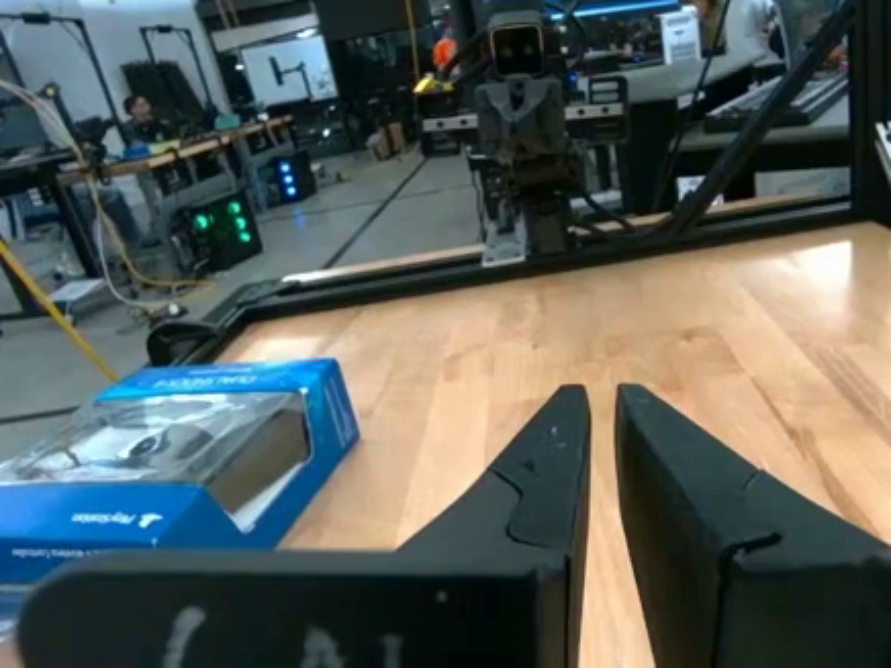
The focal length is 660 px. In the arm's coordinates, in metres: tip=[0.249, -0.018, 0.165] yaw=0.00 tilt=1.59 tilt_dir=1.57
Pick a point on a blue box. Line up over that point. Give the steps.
Blue box: pixel (174, 466)
Spot straight below the gripper: below the picture
Gap right in the picture ~ -0.229 m
Gap up in the picture ~ 0.209 m
Picture right, in the arm's axes = (cos(yaw), sin(yaw)) = (cos(0.00), sin(0.00)) = (1.000, 0.000)
Picture up, in the arm's axes = (-sin(yaw), cos(yaw)) = (0.000, 1.000)
Move = gap right * picture right + gap up * picture up = -0.229 * (1.000, 0.000) + 0.209 * (0.000, 1.000) = (-0.229, 0.209) m
Target = tip + move = (0.249, -0.018) + (-0.229, 0.209) = (0.020, 0.191) m
Length of the move = sqrt((-0.229)**2 + 0.209**2) = 0.310 m
Lined up already (within 0.02 m)? 0.310 >= 0.02, so no
